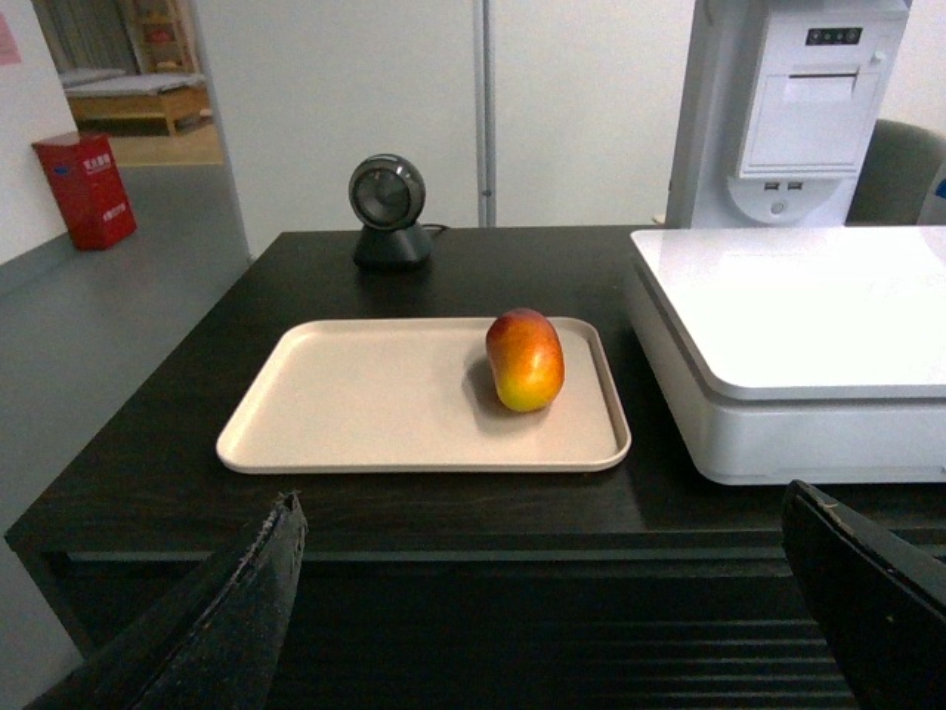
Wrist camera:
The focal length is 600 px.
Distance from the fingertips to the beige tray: 41.7 centimetres.
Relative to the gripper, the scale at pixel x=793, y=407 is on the right.
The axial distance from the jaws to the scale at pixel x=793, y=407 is 21.4 centimetres.
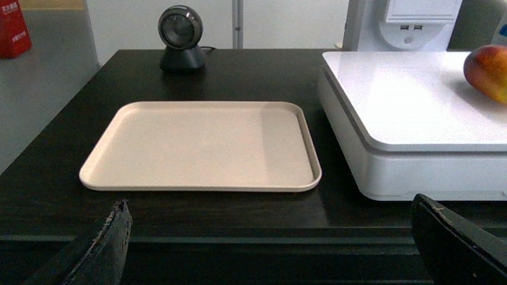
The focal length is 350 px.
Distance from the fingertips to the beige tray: 41.7 centimetres.
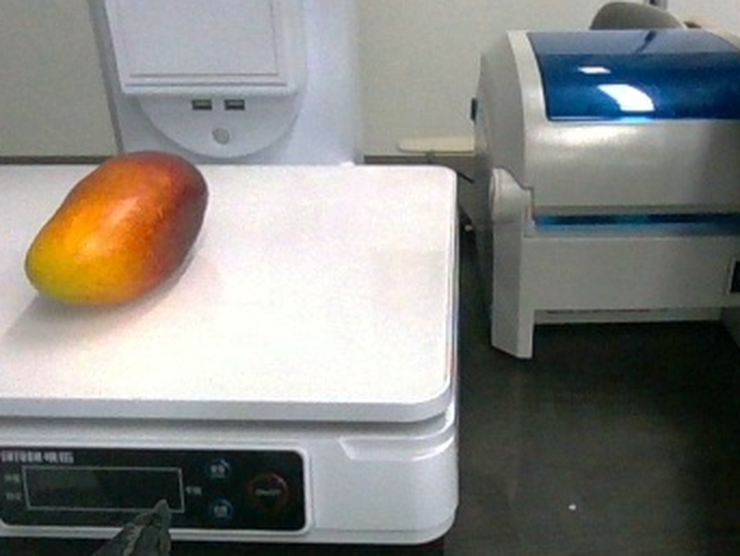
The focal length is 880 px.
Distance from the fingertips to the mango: 33.7 centimetres.
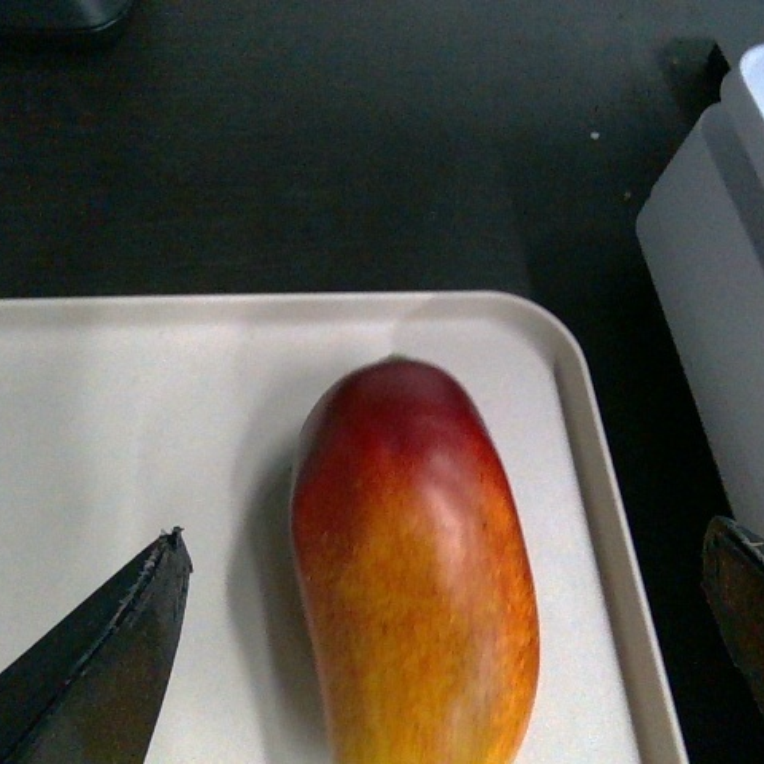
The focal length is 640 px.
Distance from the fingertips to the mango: 4.4 centimetres.
